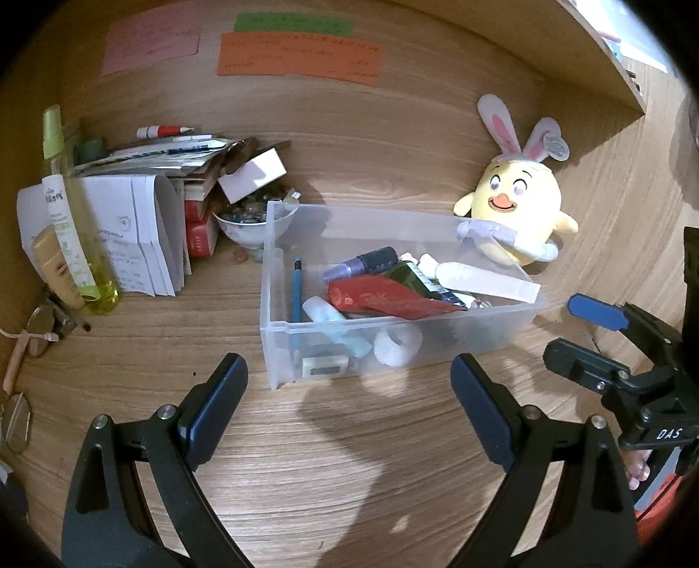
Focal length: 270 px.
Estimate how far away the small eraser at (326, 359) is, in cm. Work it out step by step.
Physical span ~ 3.4 cm
Opposite edges: (301, 362), (348, 358)
Span in the image = sqrt((348 - 301)**2 + (362 - 358)**2) = 47 px
Depth = focal length * physical span / span in the image = 270 * 3.4 / 47 = 19.5 cm
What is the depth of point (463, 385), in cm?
9.7
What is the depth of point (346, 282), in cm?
25.1
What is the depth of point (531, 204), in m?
0.305
